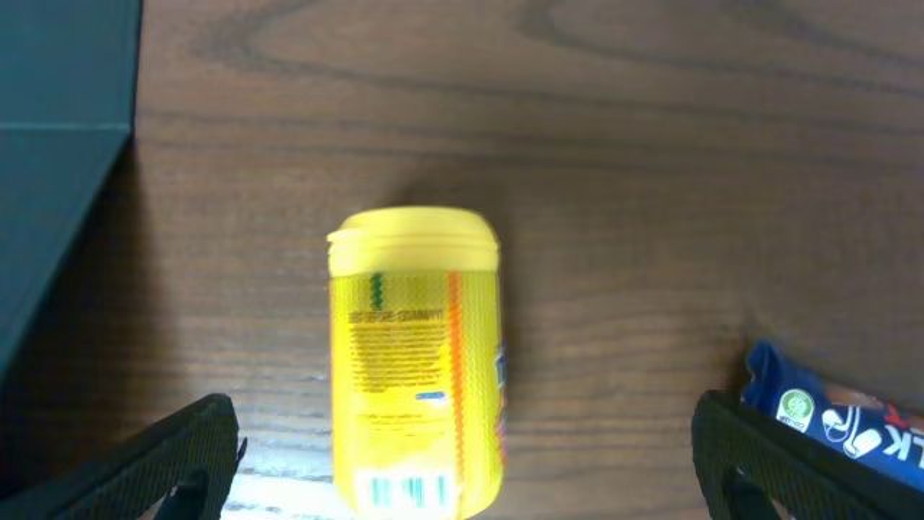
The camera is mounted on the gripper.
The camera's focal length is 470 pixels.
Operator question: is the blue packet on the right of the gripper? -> Yes.
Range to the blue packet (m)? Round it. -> 0.17 m.
